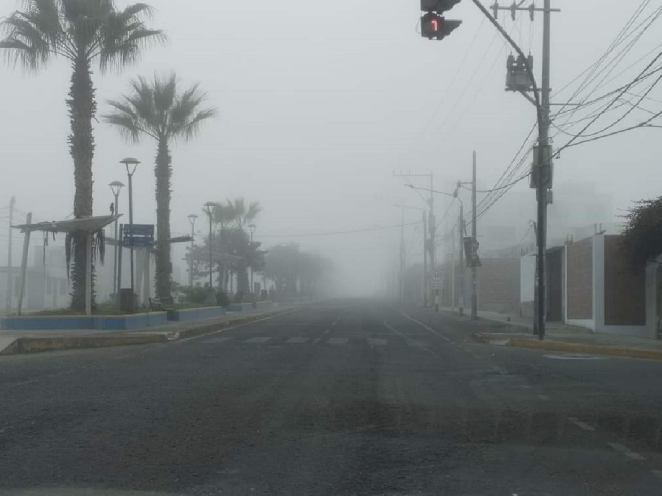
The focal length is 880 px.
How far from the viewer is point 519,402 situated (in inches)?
480

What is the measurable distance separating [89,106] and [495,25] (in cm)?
1524

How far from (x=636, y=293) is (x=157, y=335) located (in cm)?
1777

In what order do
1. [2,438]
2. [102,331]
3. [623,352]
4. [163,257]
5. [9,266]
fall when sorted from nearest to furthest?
1. [2,438]
2. [623,352]
3. [102,331]
4. [163,257]
5. [9,266]

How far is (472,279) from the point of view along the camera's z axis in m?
48.3

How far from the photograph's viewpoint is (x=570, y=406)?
1193 cm

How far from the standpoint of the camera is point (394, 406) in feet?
38.7

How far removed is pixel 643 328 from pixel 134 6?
848 inches

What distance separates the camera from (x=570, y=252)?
39.0 m

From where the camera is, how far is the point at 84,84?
97.3ft

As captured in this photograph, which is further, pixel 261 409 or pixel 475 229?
pixel 475 229

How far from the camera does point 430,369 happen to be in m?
16.9

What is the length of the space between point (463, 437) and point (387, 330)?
23.2 meters

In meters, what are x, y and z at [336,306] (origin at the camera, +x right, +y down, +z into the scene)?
(0.51, 5.26, 78.32)

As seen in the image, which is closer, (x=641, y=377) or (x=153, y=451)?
(x=153, y=451)

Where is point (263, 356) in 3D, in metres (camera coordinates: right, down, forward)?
(-1.50, 2.41, 19.46)

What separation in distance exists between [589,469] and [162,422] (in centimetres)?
485

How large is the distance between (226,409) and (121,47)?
70.4 ft

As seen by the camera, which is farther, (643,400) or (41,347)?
(41,347)

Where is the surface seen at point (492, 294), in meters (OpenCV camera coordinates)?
(13.66, 3.97, 74.64)

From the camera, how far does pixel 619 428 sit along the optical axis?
10307 mm

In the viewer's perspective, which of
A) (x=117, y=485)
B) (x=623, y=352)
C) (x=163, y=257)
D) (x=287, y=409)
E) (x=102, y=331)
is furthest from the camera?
(x=163, y=257)

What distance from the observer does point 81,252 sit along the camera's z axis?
96.9 feet
